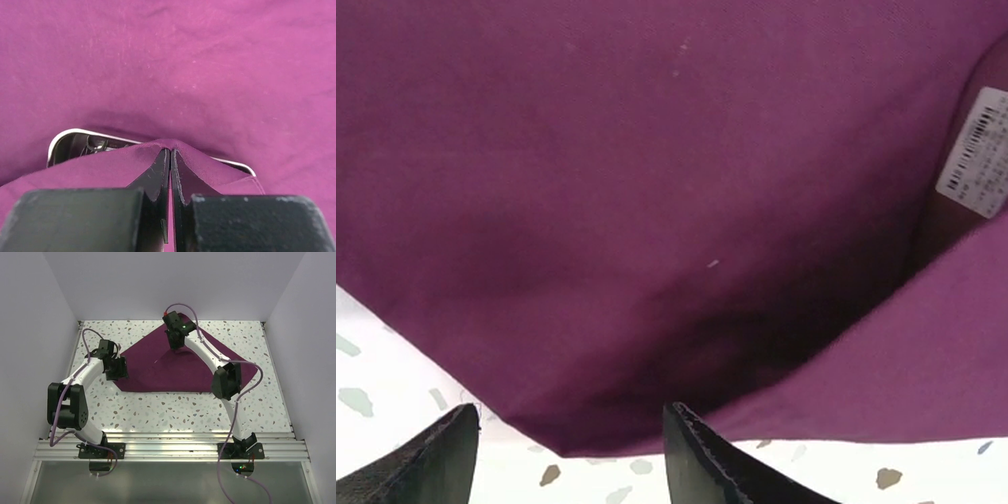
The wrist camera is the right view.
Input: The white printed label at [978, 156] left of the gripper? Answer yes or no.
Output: no
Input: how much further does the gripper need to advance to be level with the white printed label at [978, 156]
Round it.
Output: 0.09 m
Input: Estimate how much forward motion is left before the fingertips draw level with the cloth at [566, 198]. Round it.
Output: 0.07 m
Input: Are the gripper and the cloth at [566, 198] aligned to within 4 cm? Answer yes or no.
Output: yes
